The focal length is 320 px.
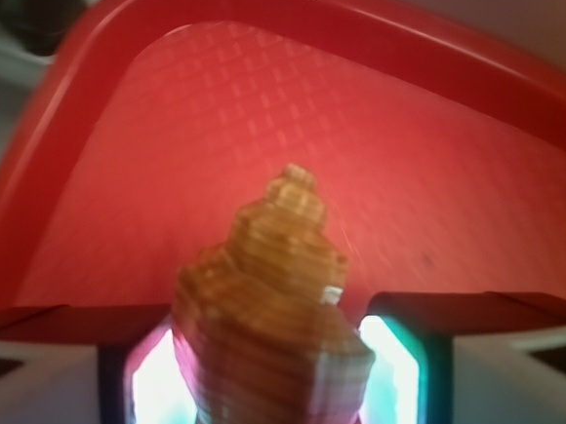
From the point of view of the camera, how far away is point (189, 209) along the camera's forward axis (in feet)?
0.384

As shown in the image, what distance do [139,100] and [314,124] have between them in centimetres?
7.0

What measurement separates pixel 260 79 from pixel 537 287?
0.429 feet

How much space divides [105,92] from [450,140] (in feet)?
0.441

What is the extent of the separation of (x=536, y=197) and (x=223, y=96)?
0.413ft

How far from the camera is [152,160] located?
0.119 m

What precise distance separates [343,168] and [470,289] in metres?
0.063

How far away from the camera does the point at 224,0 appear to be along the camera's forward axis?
11.9 cm

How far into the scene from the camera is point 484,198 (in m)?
0.120

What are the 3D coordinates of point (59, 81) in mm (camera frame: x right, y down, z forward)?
(-80, -47, 106)

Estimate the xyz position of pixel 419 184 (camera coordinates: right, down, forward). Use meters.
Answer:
(0.050, -0.010, 0.121)

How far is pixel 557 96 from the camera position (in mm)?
109

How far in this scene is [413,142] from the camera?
122 millimetres

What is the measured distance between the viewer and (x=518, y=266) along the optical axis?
0.386 feet

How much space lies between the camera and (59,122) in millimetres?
108

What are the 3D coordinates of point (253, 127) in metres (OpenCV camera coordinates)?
(-0.011, -0.032, 0.122)

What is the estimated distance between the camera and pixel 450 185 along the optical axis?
121 millimetres

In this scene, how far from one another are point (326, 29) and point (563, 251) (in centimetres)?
12.3
